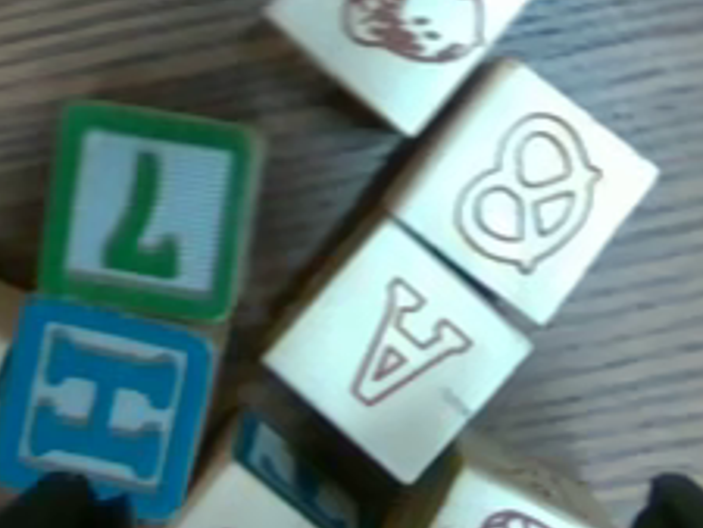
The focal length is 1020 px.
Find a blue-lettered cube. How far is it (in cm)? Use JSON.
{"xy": [104, 398], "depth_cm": 15.4}
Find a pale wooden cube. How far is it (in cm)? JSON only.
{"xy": [520, 189], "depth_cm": 15.3}
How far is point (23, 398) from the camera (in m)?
0.15
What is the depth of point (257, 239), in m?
0.18
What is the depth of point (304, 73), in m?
0.18
